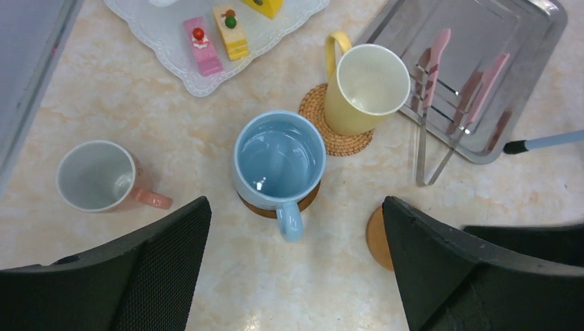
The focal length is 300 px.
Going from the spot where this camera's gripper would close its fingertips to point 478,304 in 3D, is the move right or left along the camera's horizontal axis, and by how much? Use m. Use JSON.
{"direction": "right", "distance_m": 0.045}

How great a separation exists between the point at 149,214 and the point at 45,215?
11.5 centimetres

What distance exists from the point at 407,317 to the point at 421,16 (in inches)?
19.14

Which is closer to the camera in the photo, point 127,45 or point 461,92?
point 127,45

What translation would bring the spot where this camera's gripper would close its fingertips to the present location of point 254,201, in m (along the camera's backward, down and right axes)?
(-0.161, 0.018, -0.044)

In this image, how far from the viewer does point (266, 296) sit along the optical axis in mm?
350

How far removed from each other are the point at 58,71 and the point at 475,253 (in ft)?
1.590

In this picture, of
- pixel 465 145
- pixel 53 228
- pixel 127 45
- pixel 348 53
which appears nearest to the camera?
pixel 348 53

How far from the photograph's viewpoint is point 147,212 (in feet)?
1.160

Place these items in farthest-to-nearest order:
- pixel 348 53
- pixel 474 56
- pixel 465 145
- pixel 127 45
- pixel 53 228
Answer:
pixel 474 56, pixel 465 145, pixel 127 45, pixel 53 228, pixel 348 53

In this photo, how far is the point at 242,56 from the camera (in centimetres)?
40.1

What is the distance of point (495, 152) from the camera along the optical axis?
16.71 inches

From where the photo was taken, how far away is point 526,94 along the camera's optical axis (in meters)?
0.457

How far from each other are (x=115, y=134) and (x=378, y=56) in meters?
0.329

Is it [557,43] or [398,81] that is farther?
[557,43]

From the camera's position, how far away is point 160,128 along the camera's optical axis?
14.88 inches

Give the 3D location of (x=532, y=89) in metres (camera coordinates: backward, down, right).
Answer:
(-0.460, -0.118, 0.368)

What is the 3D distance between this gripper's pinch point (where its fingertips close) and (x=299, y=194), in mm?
141

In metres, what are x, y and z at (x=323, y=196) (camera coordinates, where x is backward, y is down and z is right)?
(-0.384, 0.040, 0.034)

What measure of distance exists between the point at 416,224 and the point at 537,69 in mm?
527

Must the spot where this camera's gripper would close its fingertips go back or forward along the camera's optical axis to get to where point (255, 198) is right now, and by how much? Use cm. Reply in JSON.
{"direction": "forward", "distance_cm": 14.4}

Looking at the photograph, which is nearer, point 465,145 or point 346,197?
point 346,197

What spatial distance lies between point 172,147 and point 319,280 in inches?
9.68

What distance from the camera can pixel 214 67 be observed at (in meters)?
0.383

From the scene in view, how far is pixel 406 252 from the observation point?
0.391 ft

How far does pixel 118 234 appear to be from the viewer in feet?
1.129

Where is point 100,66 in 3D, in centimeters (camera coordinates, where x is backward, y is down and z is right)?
(-38.6, -13.0, -25.7)
